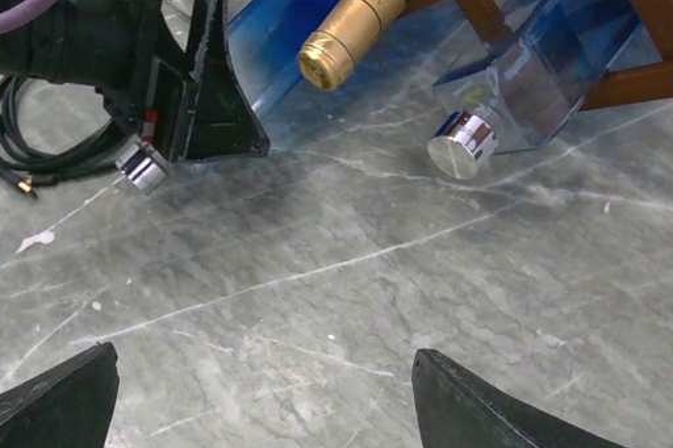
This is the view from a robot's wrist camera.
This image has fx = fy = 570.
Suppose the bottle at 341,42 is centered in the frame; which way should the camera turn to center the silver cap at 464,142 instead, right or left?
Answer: Right.
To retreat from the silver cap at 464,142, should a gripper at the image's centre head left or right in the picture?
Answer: Left.
